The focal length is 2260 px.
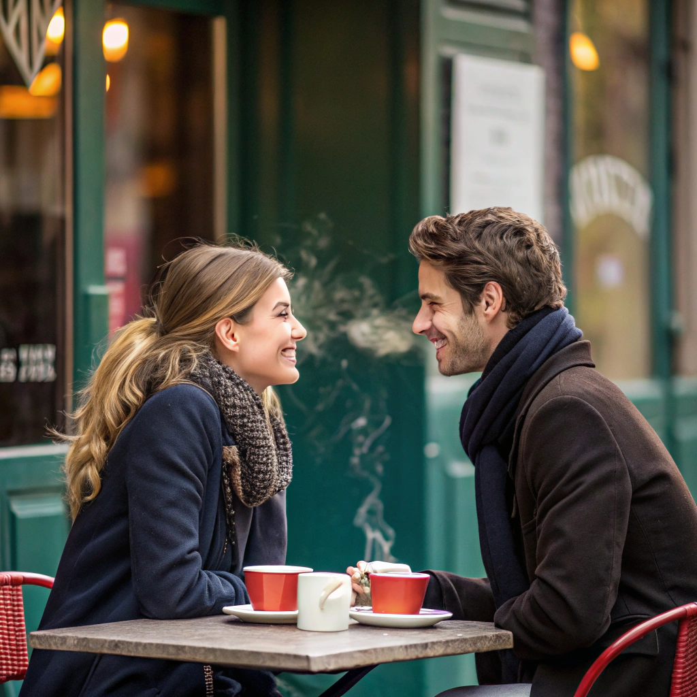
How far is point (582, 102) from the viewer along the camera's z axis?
10.8 meters

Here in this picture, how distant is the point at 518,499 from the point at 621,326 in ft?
21.8

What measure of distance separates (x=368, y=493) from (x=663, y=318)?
3.85 meters

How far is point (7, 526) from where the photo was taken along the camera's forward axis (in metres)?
7.44

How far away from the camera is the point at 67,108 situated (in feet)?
26.0

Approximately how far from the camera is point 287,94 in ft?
29.0

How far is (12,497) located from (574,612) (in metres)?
3.46

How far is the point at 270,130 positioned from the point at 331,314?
86 centimetres

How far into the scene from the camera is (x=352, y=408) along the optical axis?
8.54 metres

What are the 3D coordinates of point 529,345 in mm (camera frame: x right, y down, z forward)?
(409, -7, 5082)

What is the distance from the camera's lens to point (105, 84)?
8.09 meters

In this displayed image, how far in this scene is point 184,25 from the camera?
8.76 metres

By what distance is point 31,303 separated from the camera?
7.79 m

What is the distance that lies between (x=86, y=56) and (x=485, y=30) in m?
1.76

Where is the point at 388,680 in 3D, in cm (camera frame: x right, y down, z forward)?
(15, 121, 824)

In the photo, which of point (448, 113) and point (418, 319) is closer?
point (418, 319)

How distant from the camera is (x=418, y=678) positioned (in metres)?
8.20

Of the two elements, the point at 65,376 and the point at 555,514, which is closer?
the point at 555,514

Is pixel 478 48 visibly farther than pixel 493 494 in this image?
Yes

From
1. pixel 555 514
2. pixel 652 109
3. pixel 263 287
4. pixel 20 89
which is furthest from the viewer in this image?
pixel 652 109

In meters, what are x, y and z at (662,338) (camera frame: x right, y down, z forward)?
(1.65, -0.05, 11.88)

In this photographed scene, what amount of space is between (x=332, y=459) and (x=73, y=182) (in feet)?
4.96

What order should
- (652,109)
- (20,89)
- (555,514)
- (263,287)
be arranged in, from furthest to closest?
(652,109)
(20,89)
(263,287)
(555,514)
